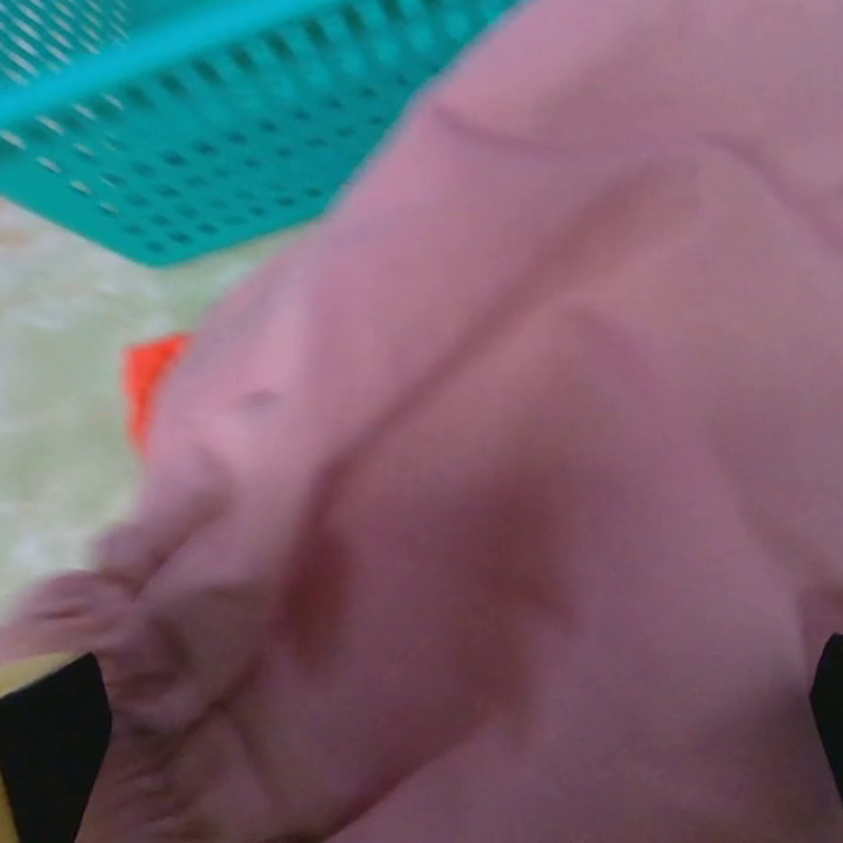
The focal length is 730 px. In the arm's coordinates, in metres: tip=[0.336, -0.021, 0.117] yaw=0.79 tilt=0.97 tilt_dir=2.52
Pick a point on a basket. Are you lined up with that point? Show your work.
Basket: at (175, 103)
Where the gripper would land, going straight down: (561, 743)
Error right in the image ≈ -0.080 m
Error up in the image ≈ 0.156 m
Image right, in the arm's axes = (cos(yaw), sin(yaw)) = (cos(0.79), sin(0.79)) = (0.704, 0.710)
Image up, in the arm's axes = (-sin(yaw), cos(yaw)) = (-0.710, 0.704)
Move = error right · image right + error up · image up = -0.080 · (0.704, 0.710) + 0.156 · (-0.710, 0.704) = (-0.167, 0.053) m
Goal = tip + move = (0.336, -0.021) + (-0.167, 0.053) = (0.169, 0.032) m
Distance to move = √((-0.167)² + 0.053²) = 0.175 m
Lined up (within 0.02 m)? 0.175 ≥ 0.02, so no
